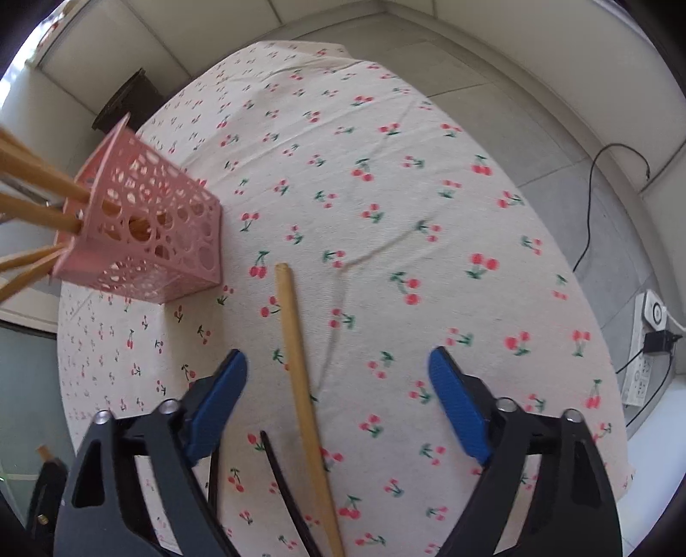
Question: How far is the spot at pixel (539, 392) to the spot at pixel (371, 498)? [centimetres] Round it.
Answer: 10

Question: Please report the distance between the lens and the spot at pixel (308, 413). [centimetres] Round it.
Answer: 13

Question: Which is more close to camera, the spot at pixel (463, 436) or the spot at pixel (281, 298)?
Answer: spot at pixel (463, 436)

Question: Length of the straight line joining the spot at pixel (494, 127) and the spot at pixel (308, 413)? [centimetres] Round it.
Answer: 60

